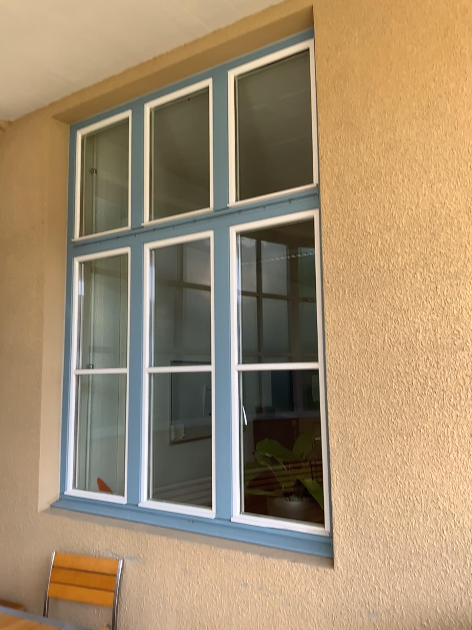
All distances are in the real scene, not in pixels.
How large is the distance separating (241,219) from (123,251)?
2.86 feet

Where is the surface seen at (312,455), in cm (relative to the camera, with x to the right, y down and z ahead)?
(37, 70, 249)

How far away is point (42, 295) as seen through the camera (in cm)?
344

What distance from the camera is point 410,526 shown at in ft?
6.57

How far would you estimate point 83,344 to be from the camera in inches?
145

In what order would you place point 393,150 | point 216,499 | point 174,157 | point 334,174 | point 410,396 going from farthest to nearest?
1. point 174,157
2. point 216,499
3. point 334,174
4. point 393,150
5. point 410,396

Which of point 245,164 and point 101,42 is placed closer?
point 101,42

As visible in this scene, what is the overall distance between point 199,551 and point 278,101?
2.69 meters

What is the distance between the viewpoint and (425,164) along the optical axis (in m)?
2.11

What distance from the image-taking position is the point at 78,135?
11.7 feet

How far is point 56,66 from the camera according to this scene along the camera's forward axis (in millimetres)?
3041

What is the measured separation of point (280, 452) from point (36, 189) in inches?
93.2

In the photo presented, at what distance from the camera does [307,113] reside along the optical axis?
3506 millimetres

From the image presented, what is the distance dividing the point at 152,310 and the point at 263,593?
8.67ft

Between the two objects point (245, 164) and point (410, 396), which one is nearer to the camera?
point (410, 396)

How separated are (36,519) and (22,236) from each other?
1.82 m

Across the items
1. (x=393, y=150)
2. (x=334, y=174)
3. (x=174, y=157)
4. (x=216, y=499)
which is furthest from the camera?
(x=174, y=157)

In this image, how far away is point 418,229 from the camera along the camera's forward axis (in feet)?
6.90

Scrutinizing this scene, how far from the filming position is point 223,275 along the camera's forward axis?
2.79 meters

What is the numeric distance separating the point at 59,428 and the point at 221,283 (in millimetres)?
1471

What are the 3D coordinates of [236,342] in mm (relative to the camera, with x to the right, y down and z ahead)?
(5, 178, 2754)

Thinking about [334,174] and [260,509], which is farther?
[260,509]

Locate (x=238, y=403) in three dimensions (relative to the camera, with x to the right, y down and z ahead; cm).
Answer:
(2, 50, 273)
